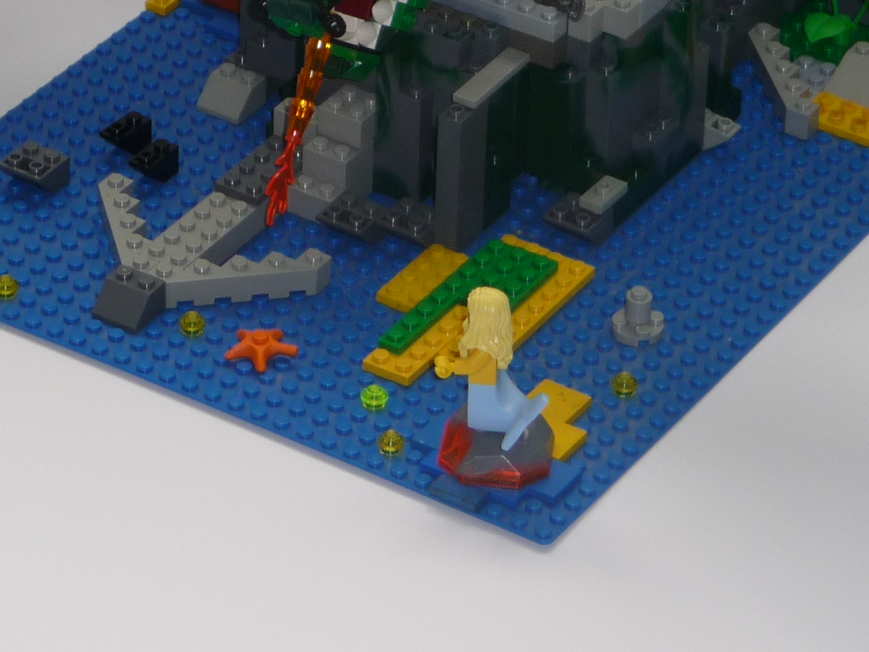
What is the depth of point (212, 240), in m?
1.527
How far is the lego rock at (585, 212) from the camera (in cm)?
155.7
